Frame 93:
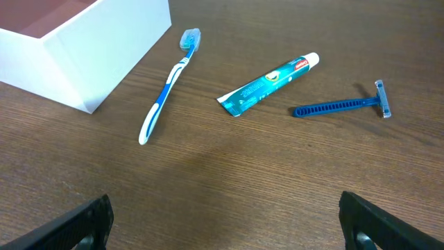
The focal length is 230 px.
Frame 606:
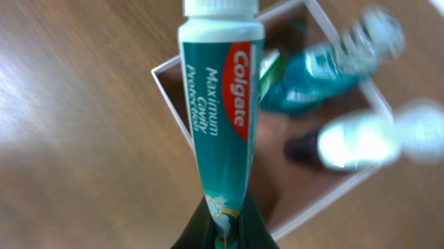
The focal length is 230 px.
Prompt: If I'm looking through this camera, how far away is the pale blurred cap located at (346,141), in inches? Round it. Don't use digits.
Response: eight inches

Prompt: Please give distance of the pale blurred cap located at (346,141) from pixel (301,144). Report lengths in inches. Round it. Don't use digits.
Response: four inches

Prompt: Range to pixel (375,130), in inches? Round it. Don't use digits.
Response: seven inches

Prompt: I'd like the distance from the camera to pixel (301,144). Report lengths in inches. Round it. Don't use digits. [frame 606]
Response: twelve inches

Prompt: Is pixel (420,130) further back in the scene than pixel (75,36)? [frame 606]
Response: no

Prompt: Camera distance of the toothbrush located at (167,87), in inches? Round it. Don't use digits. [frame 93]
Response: ten inches

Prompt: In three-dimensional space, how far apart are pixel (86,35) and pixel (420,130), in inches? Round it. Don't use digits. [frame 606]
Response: fifteen inches

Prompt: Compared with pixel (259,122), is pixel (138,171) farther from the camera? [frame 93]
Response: no

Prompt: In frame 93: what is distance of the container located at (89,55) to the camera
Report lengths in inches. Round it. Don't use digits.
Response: nine inches

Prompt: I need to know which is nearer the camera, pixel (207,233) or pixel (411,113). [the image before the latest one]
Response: pixel (207,233)

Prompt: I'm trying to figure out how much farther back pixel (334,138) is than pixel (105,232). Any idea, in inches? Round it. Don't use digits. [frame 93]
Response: six inches

